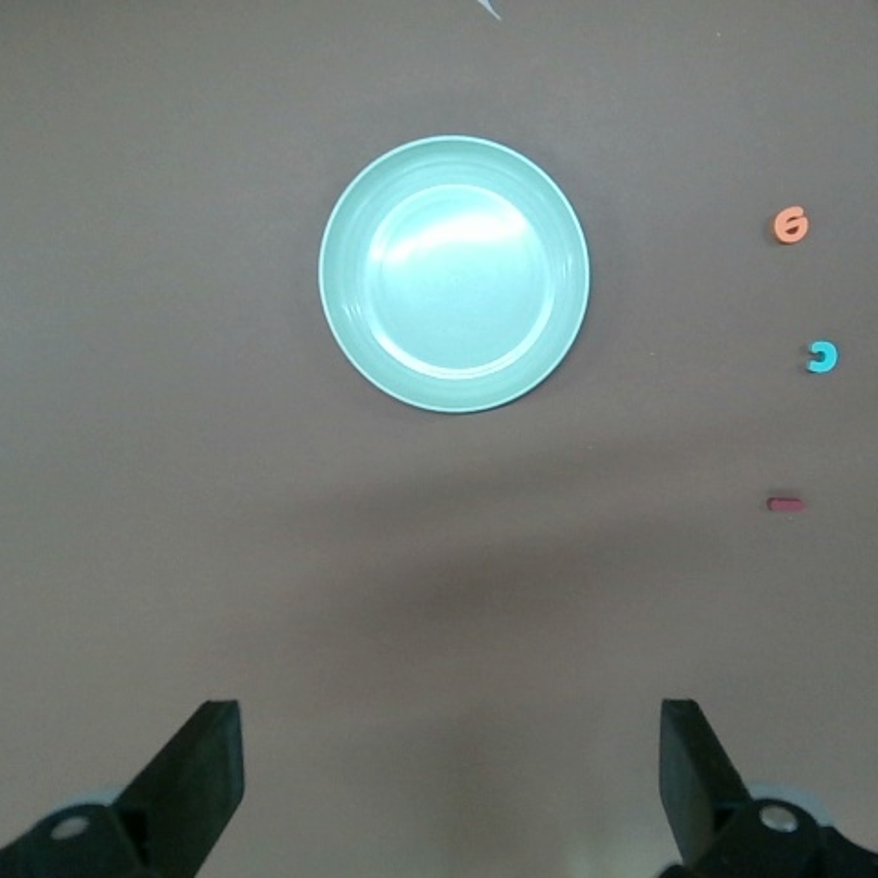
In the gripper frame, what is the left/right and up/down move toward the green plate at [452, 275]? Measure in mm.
Left: 25 millimetres and up: 159 millimetres
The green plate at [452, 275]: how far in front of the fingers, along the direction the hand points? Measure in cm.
Approximately 38.8 centimetres
